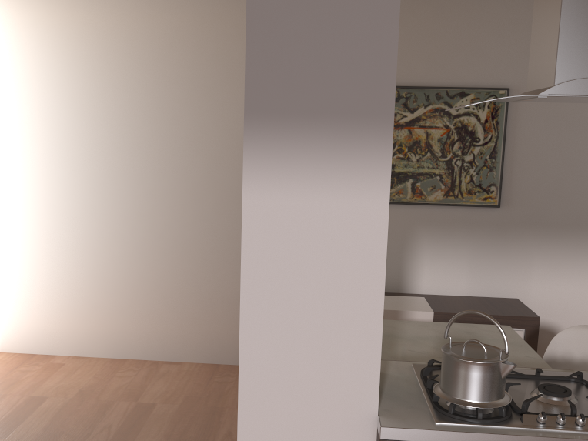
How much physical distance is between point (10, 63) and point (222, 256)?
2.04 metres

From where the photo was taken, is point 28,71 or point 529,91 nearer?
point 529,91

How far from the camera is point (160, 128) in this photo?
4.80 meters

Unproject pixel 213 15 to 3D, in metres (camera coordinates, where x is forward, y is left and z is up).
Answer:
(4.69, 0.55, 1.40)

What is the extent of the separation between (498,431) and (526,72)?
335 cm

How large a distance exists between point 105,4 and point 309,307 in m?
3.56

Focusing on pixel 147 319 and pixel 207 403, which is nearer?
pixel 207 403

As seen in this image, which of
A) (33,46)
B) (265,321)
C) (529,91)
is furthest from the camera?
(33,46)

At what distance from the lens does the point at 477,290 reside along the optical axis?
485 cm

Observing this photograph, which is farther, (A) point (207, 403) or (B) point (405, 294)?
(B) point (405, 294)

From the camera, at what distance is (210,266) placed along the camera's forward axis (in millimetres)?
4905

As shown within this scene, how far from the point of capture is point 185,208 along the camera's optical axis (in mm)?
4860

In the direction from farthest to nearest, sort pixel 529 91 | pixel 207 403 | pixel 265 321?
pixel 207 403 → pixel 529 91 → pixel 265 321

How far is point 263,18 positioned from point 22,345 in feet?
13.3

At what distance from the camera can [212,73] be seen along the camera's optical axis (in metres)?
4.74

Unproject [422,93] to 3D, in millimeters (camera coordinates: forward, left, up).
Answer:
(4688, -867, 855)

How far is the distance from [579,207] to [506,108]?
2.77 ft

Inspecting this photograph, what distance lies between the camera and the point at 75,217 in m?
4.90

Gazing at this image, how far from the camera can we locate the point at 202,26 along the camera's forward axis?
15.4 ft

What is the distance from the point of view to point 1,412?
3.97 meters

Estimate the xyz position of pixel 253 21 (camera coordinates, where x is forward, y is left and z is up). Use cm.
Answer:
(182, 11, 53)

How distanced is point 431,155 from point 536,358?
2029mm

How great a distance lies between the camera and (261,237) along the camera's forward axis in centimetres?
189
